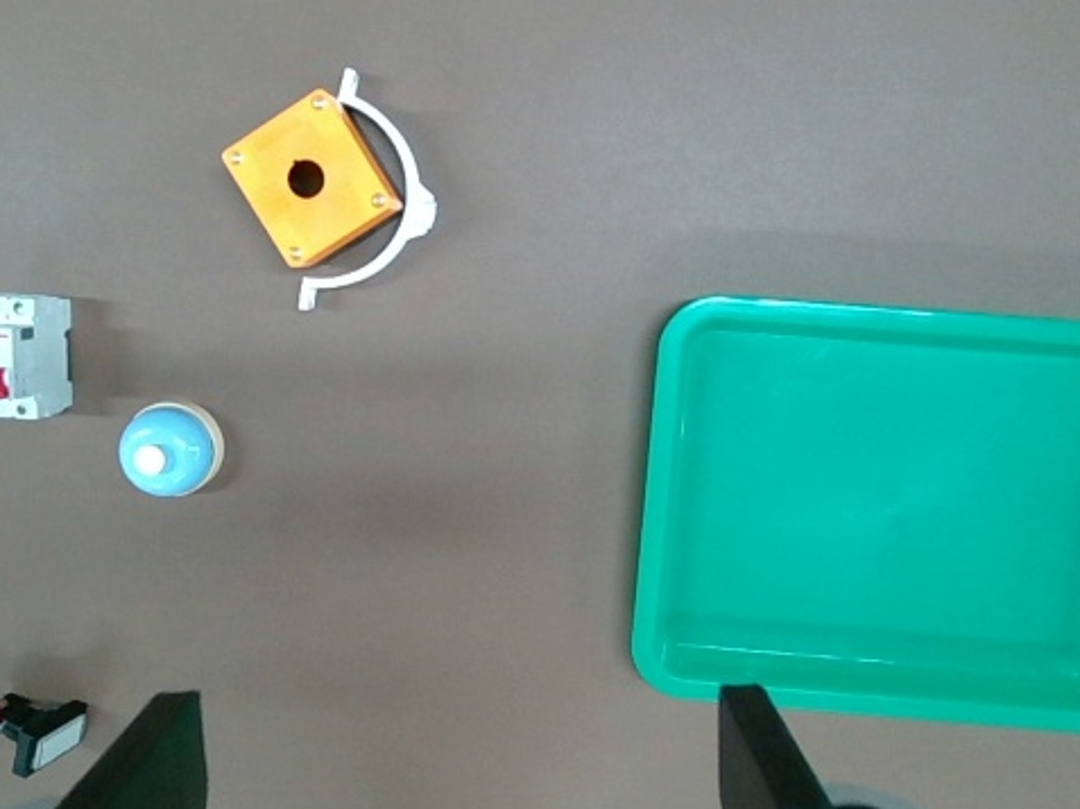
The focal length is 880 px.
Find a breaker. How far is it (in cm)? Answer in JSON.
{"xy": [12, 356], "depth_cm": 53.2}
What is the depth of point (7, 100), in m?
0.568
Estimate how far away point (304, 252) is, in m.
0.509
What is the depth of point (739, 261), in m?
0.556
